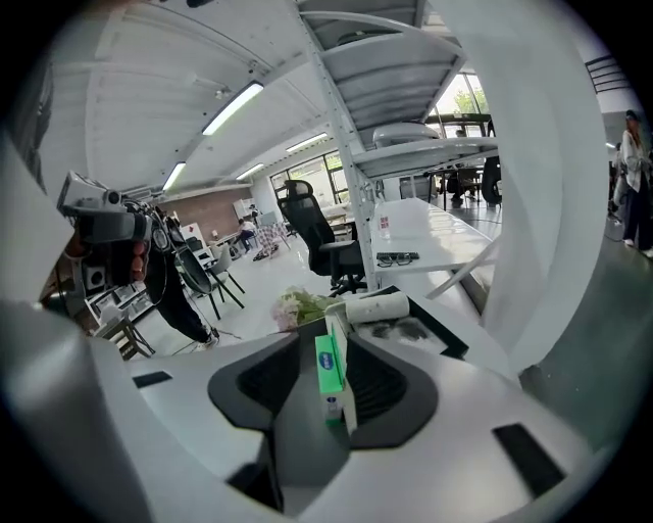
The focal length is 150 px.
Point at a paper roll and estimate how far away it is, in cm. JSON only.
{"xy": [378, 305], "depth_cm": 19.5}
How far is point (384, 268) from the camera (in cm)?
60.3
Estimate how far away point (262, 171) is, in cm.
494.8
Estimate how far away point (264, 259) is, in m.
3.627
